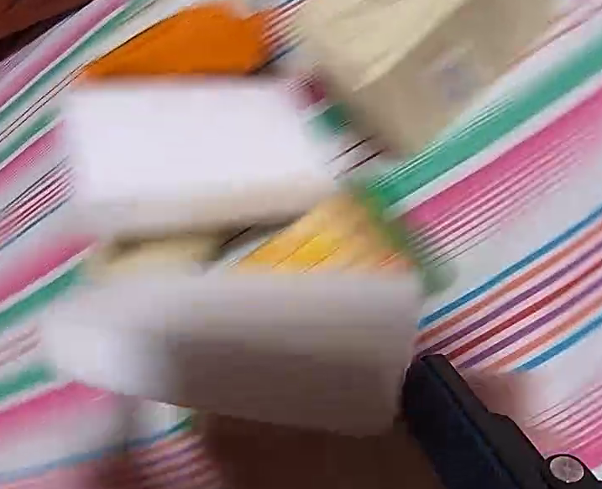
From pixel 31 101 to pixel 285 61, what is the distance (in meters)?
0.207

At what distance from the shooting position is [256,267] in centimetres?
17.7

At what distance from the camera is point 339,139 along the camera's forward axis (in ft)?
0.672

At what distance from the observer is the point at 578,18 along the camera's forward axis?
174 mm

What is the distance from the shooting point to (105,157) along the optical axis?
149mm

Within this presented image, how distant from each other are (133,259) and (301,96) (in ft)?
0.337

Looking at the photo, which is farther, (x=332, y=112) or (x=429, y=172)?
(x=332, y=112)

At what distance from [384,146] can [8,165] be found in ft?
0.844

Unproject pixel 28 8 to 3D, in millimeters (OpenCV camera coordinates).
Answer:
(-208, -187, 335)

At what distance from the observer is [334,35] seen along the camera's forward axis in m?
0.160

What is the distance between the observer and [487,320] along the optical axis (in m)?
0.157

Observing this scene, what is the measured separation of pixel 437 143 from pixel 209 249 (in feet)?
0.303

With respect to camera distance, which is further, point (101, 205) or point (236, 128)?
point (236, 128)

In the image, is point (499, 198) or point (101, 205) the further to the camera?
point (499, 198)

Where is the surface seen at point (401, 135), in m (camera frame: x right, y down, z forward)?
(0.036, -0.037, 0.177)

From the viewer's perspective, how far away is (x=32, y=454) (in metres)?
0.211

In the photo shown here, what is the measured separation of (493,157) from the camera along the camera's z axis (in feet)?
0.572
